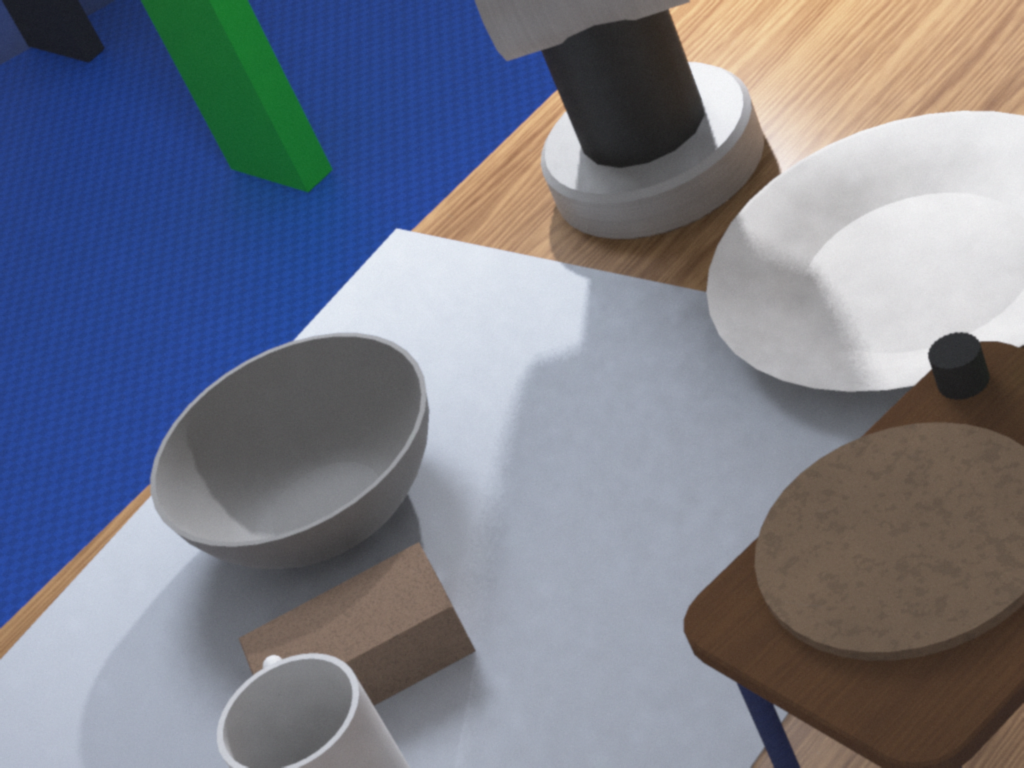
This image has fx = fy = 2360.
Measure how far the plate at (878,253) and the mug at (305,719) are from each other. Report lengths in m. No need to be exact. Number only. 0.4
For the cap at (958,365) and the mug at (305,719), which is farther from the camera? mug
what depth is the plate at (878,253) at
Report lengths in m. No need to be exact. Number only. 1.3
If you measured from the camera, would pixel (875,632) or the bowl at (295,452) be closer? pixel (875,632)
